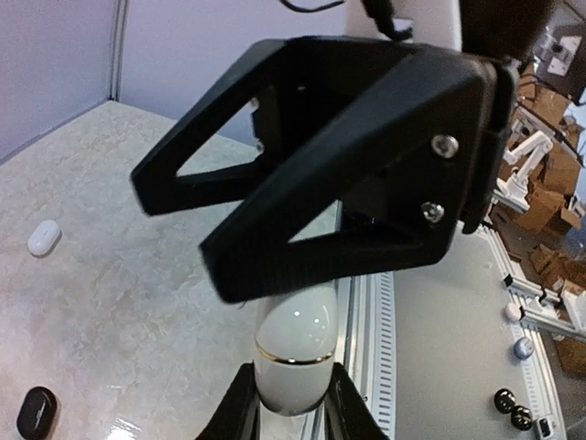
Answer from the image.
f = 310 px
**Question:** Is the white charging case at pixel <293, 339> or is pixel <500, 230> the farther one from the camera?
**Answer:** pixel <500, 230>

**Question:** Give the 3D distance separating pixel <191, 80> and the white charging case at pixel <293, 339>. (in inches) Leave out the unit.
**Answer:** 33.5

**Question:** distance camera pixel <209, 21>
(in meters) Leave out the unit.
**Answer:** 0.668

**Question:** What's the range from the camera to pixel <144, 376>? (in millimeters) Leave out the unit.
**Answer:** 306

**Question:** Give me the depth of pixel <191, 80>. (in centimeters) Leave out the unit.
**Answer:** 77.0

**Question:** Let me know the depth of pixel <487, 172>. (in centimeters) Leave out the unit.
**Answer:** 8.6

